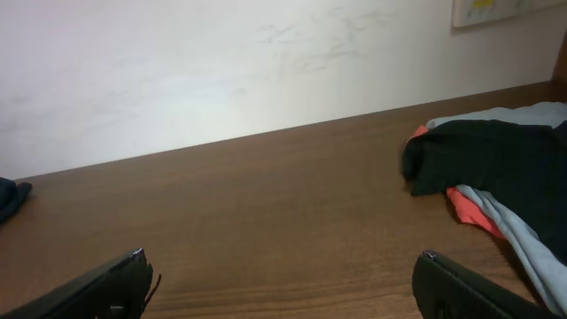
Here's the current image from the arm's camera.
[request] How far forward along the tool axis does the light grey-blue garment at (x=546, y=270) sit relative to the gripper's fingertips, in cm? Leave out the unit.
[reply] 10.2
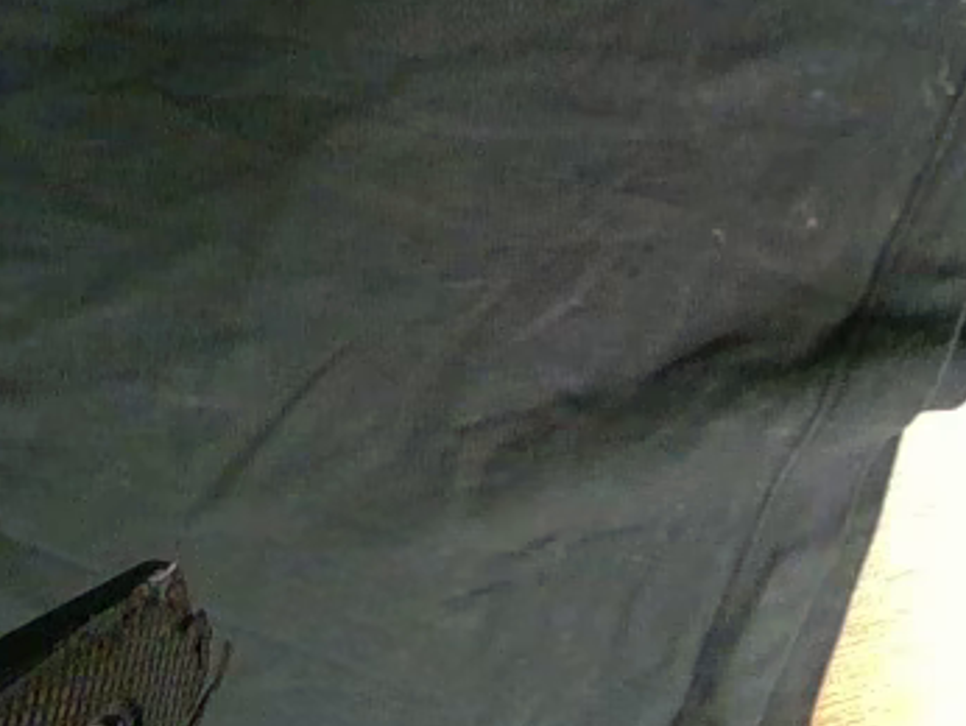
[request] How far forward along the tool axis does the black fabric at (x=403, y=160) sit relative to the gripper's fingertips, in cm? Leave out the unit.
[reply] 15.0
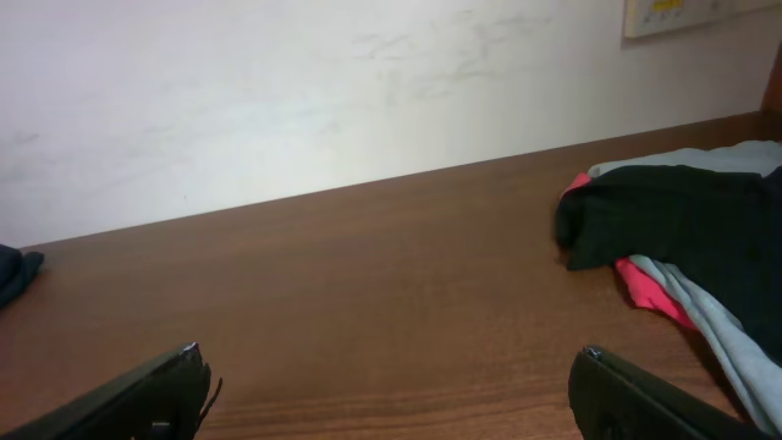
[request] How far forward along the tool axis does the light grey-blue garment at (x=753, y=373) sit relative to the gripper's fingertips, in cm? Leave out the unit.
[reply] 10.2
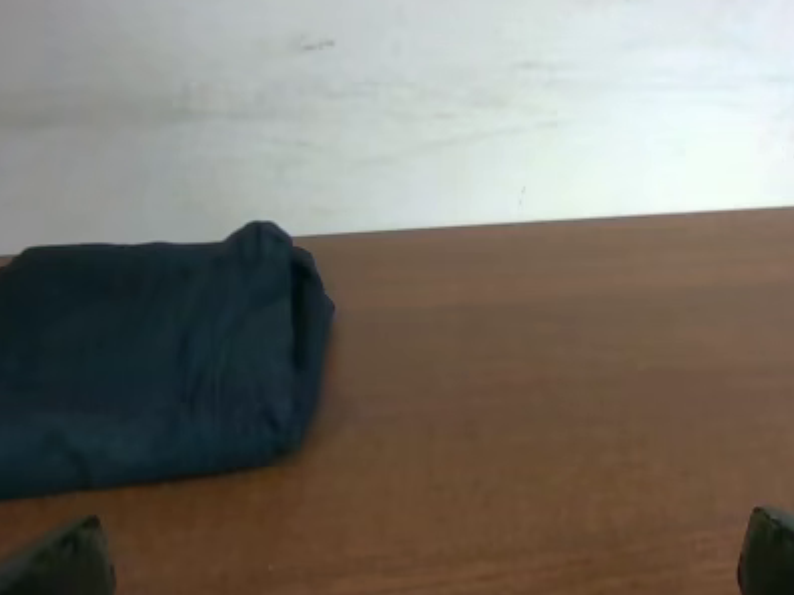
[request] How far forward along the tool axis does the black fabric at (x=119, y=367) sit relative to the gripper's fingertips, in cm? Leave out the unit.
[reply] 25.0
